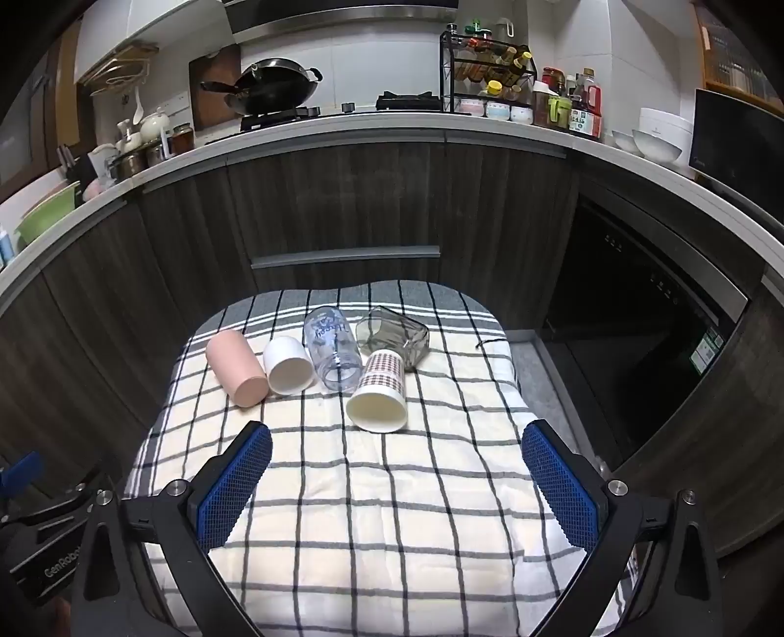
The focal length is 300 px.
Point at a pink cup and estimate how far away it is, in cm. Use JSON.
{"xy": [235, 366], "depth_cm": 36.8}
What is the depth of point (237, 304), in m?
0.576
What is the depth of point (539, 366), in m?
1.041
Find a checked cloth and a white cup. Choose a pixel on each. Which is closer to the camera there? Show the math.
Checked cloth: at (423, 529), depth ≈ 26.8 cm
White cup: at (287, 363), depth ≈ 37.7 cm
Comparison: 26.8 < 37.7
Closer: checked cloth
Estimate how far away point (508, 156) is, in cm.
65.8
